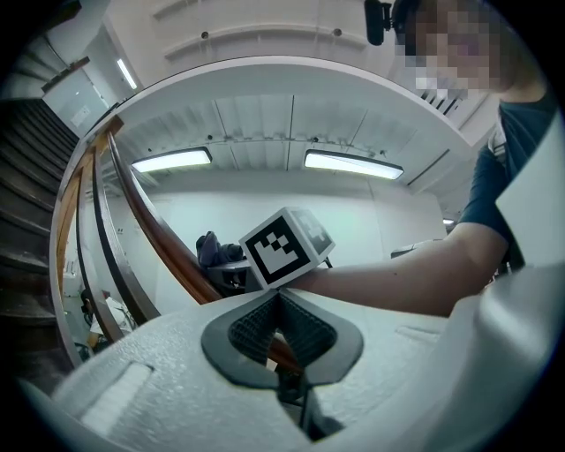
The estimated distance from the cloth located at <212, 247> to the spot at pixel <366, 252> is 1.80 meters.
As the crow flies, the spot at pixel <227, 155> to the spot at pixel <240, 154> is 0.18 meters.
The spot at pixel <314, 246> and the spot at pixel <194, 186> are 2.20 meters apart.
